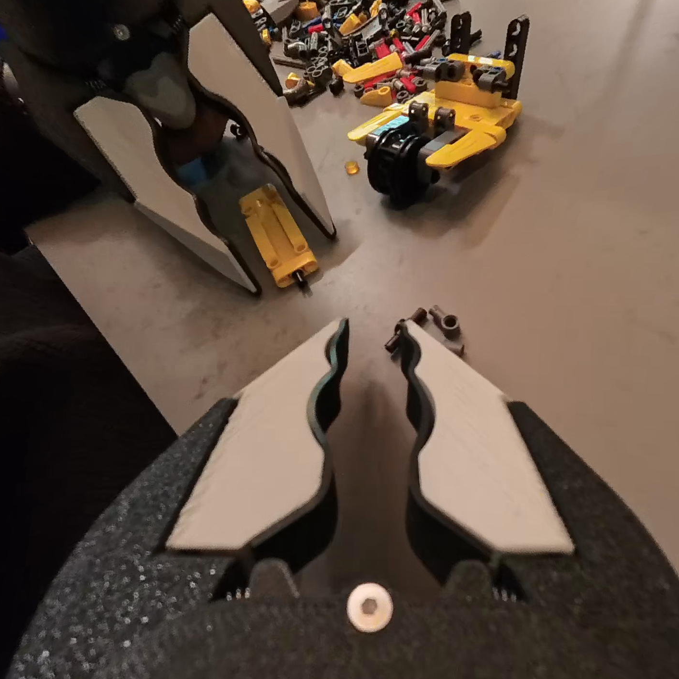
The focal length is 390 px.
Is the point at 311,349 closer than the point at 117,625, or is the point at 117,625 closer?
the point at 117,625

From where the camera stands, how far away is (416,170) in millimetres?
190

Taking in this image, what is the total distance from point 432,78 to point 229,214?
0.137 meters

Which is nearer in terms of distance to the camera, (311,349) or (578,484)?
(578,484)

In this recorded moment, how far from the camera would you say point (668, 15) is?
0.692ft

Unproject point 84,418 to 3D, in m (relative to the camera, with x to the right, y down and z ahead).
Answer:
(-0.117, 0.037, 0.192)

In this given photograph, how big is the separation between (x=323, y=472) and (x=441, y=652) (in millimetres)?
36

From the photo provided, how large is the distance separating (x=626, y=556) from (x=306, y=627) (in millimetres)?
51

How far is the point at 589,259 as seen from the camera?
0.156m

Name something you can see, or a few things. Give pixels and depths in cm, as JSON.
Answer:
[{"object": "black wheel", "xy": [398, 167], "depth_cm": 18.4}, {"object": "small grey connector", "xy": [446, 324], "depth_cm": 16.0}]

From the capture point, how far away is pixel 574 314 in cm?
14.6

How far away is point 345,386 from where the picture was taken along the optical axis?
16.5 centimetres

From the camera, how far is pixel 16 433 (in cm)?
17.1

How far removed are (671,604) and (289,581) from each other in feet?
0.184

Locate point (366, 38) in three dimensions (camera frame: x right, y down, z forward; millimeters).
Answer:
(22, -214, 289)

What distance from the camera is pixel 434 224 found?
19.3cm

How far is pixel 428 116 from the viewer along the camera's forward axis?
0.654 ft

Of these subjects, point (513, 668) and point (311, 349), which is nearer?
point (513, 668)
